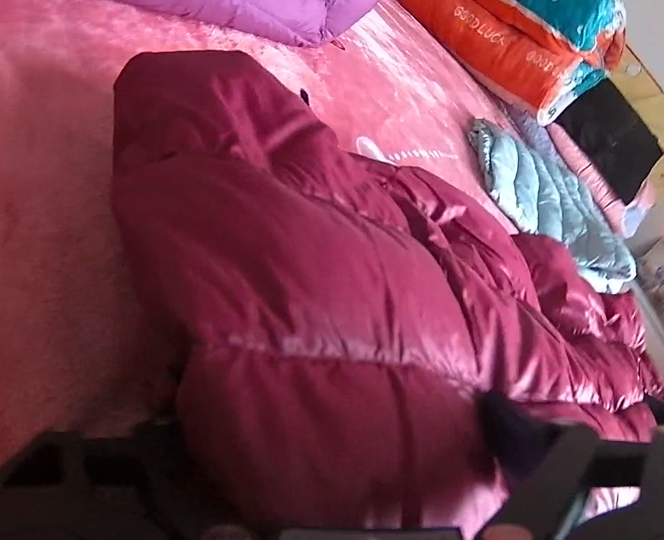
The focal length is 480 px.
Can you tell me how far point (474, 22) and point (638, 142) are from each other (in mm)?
622

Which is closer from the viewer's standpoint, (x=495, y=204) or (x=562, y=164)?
(x=495, y=204)

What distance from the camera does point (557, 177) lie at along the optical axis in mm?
787

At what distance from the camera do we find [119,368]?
0.13 m

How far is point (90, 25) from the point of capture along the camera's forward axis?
20.0cm

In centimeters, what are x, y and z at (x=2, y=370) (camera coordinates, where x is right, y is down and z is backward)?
(-8.5, 2.5, -10.0)

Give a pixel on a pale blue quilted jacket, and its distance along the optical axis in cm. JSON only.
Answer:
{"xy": [550, 195], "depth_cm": 67.1}

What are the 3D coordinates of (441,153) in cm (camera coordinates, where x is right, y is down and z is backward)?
(12.1, -13.1, -51.6)

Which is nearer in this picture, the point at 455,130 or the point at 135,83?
the point at 135,83

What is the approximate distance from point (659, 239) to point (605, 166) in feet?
2.01

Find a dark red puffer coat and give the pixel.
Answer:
(320, 254)

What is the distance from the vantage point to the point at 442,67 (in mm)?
966

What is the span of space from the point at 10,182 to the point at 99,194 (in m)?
0.03

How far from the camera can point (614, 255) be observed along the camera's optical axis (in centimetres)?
59.7

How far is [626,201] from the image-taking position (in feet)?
3.94

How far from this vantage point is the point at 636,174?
1205 millimetres

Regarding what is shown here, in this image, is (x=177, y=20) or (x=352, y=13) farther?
(x=352, y=13)

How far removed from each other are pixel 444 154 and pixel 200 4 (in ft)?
1.12

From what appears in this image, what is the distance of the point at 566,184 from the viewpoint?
819 mm
